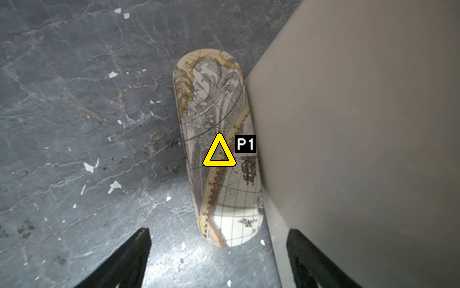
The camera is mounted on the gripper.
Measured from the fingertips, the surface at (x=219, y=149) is 6 cm away.
